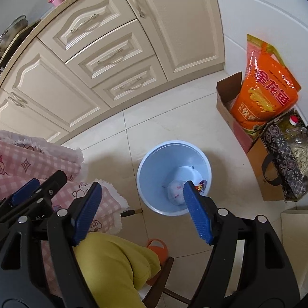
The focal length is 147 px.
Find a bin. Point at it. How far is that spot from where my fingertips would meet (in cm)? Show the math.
Where the fingertips would meet: pixel (144, 186), depth ≈ 12.9 cm
Bin: pixel (153, 154), depth ≈ 51.6 cm
Ahead = object depth - fingertip depth = 51.6 - 12.9 = 38.7 cm
Right of the fingertips ≈ 3.8 cm
Down from the fingertips ≈ -0.7 cm
Distance = √(ahead² + right² + down²) = √(38.7² + 3.8² + (-0.7)²) = 38.9 cm
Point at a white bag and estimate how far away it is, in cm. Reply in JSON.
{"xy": [176, 191], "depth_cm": 62.6}
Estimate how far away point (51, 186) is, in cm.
12.7
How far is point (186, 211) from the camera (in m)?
0.40
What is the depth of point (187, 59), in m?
0.69
